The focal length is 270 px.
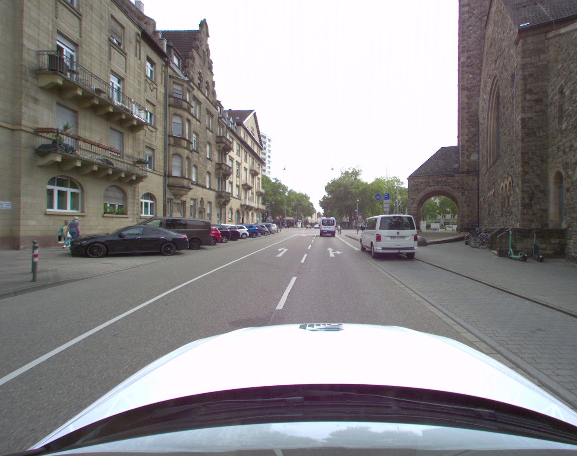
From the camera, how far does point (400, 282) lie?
6587mm

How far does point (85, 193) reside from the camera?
16.5 metres

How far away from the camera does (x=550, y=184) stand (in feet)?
36.1

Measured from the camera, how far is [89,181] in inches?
656

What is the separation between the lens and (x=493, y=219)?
18.5 metres

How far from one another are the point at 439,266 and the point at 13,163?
18565 mm

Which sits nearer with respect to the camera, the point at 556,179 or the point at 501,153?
the point at 556,179

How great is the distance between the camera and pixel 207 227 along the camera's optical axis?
56.0 ft

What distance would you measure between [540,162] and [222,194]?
105 feet

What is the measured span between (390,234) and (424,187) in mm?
20918

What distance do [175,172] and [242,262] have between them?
17.9m

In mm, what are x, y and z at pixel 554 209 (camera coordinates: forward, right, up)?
(10778, 12135, 841)

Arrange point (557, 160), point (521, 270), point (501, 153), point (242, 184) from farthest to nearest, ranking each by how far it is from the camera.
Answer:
point (242, 184)
point (501, 153)
point (557, 160)
point (521, 270)

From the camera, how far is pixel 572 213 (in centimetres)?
891

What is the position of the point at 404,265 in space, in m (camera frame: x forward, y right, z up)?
(9.26, 4.26, -1.36)

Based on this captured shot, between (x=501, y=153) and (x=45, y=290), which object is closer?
(x=45, y=290)

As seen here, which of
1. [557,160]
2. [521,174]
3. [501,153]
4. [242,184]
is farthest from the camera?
[242,184]

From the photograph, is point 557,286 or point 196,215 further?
point 196,215

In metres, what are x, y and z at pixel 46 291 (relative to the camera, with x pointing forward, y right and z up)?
(7.17, -5.78, -1.50)

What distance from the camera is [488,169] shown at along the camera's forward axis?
21533 mm

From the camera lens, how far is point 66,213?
1524cm

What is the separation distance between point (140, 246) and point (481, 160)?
29.5 m

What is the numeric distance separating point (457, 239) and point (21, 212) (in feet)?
86.8
